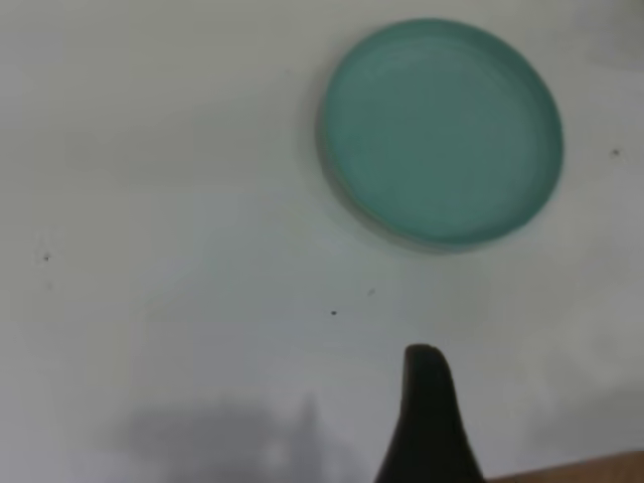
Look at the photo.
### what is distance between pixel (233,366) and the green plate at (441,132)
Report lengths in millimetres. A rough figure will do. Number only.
257

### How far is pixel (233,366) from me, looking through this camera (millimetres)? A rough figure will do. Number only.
448

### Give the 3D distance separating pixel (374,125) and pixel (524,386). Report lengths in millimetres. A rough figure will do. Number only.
240

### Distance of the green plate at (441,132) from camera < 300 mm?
No.

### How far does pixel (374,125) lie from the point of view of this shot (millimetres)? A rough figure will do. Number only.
514

